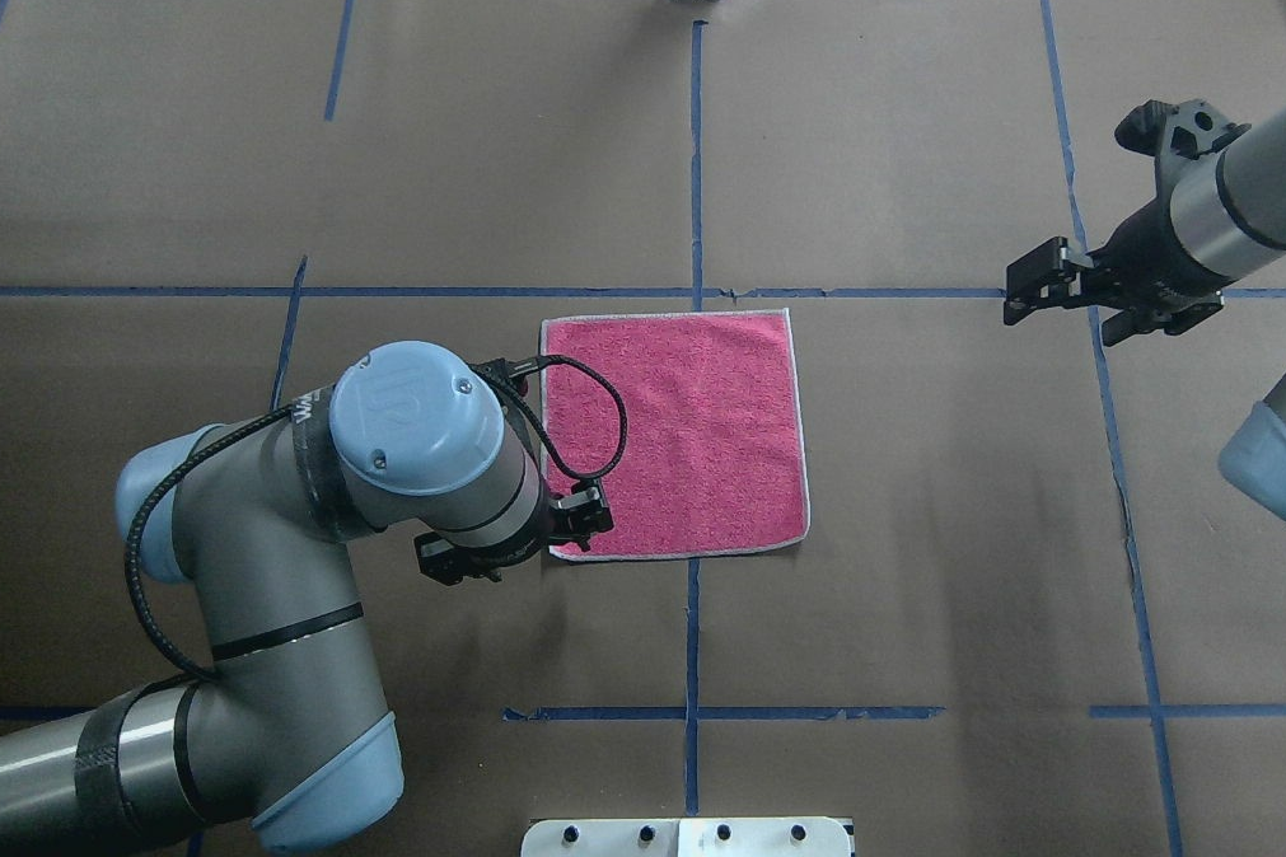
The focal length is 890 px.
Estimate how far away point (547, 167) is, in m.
0.945
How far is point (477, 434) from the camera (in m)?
0.449
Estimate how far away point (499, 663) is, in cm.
76.8
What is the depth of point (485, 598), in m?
0.789
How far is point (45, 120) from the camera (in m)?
0.967
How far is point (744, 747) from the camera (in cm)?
74.2
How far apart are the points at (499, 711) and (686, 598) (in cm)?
18.4
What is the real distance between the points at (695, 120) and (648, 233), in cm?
14.9
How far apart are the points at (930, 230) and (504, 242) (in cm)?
44.2
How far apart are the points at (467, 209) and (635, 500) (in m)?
0.364
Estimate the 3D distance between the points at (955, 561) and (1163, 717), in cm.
21.2
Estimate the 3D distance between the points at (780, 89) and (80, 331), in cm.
75.4
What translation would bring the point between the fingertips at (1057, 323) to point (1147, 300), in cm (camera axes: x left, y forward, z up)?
-1.3, -12.7, 0.5
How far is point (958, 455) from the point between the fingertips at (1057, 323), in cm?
16.5
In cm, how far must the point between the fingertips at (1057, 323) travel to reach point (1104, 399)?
16.6
